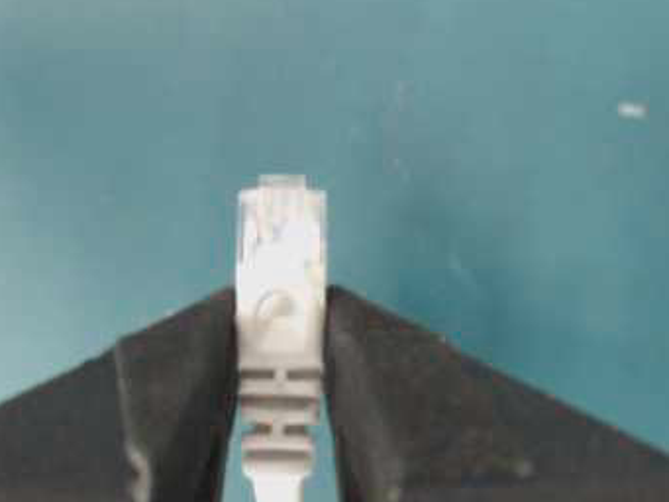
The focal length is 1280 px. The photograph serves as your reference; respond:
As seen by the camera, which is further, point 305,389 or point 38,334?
point 38,334

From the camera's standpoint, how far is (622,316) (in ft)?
0.63

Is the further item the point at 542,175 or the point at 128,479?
the point at 542,175

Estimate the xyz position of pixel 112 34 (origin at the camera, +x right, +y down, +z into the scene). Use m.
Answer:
(-0.035, -0.034, 0.200)

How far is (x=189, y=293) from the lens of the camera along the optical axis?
0.646ft

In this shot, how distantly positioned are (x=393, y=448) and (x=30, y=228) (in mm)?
119

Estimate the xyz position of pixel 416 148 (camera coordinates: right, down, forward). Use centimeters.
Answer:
(1.2, -1.6, 19.5)

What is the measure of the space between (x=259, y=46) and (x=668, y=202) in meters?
0.07

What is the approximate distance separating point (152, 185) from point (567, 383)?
0.07m

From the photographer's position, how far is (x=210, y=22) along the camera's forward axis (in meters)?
0.20

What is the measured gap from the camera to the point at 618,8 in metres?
0.19

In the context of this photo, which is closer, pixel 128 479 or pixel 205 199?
pixel 128 479

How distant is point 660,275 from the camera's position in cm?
19.0

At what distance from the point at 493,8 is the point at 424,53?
0.040 feet

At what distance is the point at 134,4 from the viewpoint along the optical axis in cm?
20.0

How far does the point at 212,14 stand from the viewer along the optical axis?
199mm

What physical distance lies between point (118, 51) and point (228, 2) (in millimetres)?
19

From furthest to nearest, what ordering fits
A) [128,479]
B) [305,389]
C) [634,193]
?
1. [634,193]
2. [305,389]
3. [128,479]

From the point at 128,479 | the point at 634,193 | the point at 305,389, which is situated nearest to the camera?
the point at 128,479

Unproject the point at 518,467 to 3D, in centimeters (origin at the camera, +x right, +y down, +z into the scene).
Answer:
(1.3, 1.5, 8.9)

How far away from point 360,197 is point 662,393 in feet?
0.18

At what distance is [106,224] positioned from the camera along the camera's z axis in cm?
19.9

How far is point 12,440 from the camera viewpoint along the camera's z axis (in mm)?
92
